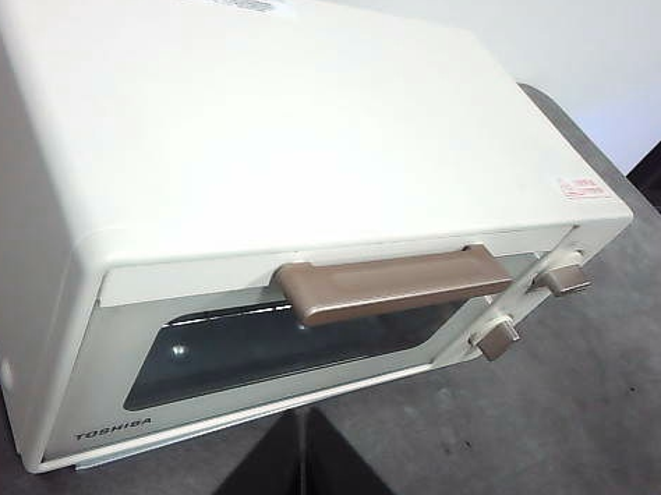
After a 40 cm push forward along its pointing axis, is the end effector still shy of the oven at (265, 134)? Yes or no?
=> No.
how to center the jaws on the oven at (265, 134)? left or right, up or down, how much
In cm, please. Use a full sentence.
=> Pointing the fingers straight at the oven at (265, 134) calls for a shift of 1.9 cm to the left and 2.9 cm up.
